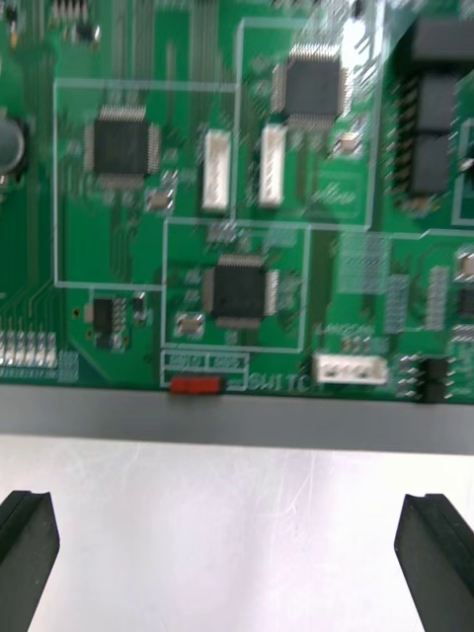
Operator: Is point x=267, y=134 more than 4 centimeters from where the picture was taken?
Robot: Yes
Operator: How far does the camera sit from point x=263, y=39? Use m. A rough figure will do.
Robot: 0.07 meters
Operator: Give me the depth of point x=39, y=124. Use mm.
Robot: 68 millimeters
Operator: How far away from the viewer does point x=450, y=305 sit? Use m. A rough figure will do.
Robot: 0.07 meters
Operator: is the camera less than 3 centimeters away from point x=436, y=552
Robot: No
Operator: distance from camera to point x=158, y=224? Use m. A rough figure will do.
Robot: 0.07 meters
